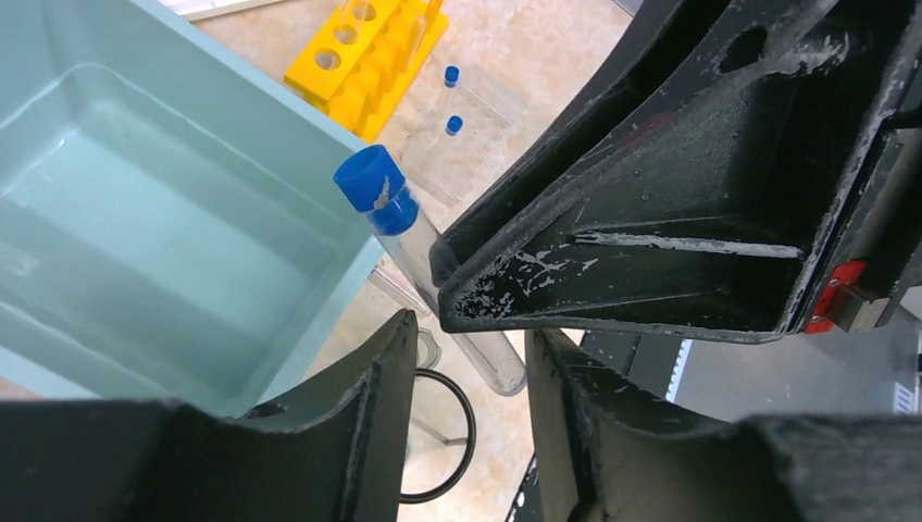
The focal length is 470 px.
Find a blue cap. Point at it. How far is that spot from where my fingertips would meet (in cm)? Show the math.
Where the fingertips would meet: pixel (468, 322), depth ≈ 14.9 cm
Blue cap: pixel (395, 212), depth ≈ 10.9 cm
Ahead = object depth - fingertip depth = 10.9 - 14.9 = -4.0 cm
Right of the fingertips ≈ -1.7 cm
Down from the fingertips ≈ -3.1 cm
Total distance = √(ahead² + right² + down²) = √((-4.0)² + (-1.7)² + (-3.1)²) = 5.3 cm
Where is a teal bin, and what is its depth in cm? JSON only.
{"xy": [190, 250], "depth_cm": 38.8}
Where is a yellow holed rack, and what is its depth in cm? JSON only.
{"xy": [353, 71], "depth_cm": 40.3}
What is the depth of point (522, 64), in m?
0.579
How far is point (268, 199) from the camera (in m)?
0.416
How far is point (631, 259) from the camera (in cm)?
10.9
